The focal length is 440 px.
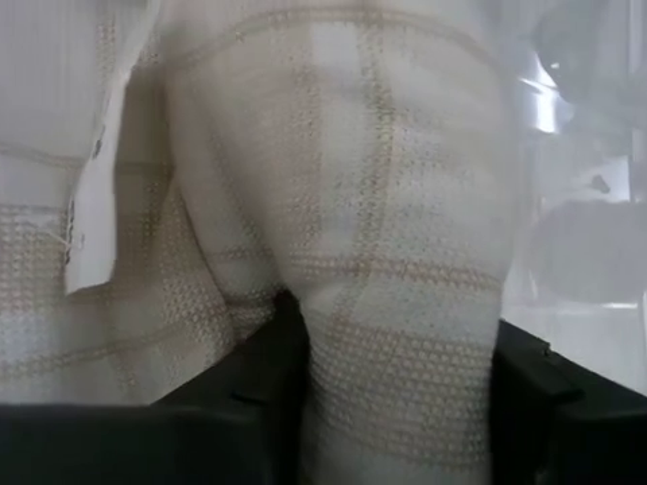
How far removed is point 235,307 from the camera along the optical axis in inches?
3.83

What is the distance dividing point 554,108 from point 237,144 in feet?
0.40

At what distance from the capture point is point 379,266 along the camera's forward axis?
0.07 m

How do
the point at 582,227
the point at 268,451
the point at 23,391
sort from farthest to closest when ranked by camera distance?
the point at 582,227, the point at 23,391, the point at 268,451

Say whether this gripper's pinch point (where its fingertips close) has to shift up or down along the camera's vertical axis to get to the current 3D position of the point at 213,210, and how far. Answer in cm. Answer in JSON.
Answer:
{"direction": "up", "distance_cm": 2.7}

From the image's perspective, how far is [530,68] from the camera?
0.486ft

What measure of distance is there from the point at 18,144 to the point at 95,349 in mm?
45

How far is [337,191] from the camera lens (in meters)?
0.07

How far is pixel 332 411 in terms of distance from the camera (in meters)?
0.07

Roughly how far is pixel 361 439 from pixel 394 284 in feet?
0.09

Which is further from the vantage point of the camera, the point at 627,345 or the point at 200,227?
the point at 627,345

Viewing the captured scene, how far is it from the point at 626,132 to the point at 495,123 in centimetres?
12.6

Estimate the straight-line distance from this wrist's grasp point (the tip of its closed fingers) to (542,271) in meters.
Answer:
0.07

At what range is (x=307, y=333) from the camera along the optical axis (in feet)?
0.27

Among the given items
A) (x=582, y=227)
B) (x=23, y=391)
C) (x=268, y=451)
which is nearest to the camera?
(x=268, y=451)

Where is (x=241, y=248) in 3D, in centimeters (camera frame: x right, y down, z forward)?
(-1.7, 0.1, 9.5)

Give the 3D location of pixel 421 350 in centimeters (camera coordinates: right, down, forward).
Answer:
(1.6, 1.7, 6.9)

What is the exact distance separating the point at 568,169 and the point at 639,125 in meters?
0.05

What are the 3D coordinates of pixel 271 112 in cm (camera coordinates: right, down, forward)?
(-0.9, -2.4, 8.0)

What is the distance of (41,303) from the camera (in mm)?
89

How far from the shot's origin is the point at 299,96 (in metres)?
0.08

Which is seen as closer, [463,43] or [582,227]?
[463,43]

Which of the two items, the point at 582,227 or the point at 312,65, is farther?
the point at 582,227

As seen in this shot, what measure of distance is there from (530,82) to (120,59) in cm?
12.7

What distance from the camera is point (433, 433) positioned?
0.07 m

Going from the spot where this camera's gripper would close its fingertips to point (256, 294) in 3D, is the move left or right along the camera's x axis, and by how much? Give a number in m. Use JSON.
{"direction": "left", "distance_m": 0.028}

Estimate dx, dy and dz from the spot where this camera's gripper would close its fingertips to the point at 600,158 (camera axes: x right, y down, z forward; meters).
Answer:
(0.090, -0.052, 0.050)
